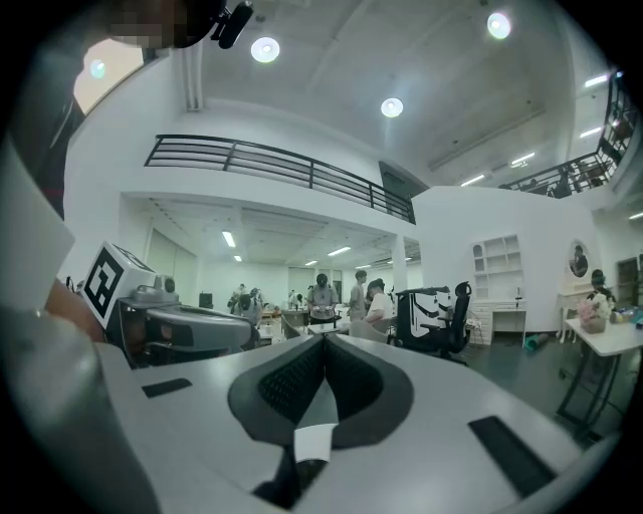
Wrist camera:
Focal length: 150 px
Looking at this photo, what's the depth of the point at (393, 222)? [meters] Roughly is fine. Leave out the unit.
3.45
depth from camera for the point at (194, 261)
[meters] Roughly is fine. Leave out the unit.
5.10
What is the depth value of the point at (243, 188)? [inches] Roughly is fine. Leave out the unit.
84
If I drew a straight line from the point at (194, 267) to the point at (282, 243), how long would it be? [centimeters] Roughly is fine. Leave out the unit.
413
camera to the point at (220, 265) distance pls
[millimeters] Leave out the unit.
6007
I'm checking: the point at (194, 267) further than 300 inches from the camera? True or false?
False.
